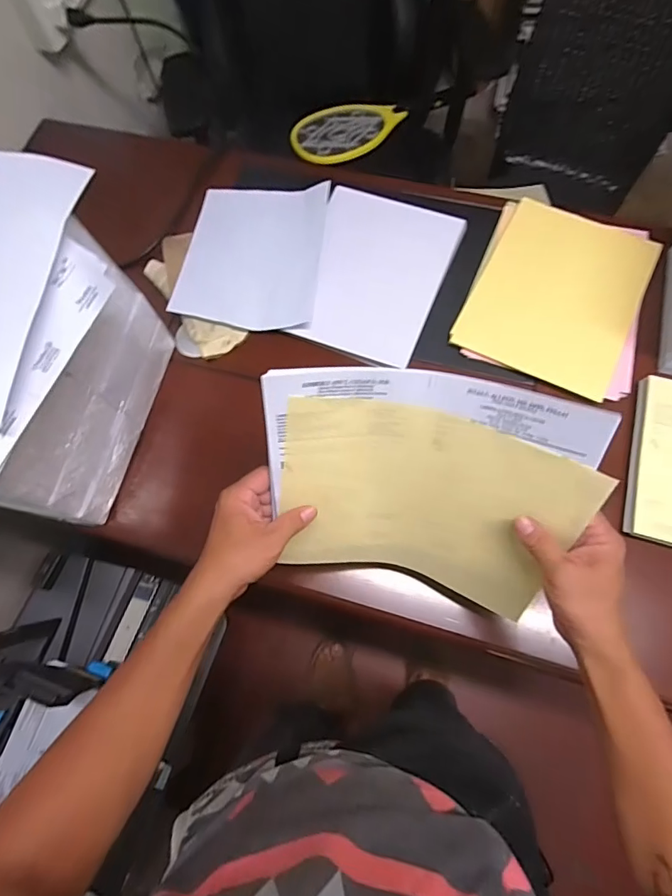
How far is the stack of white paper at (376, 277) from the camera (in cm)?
70.5
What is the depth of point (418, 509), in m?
0.424
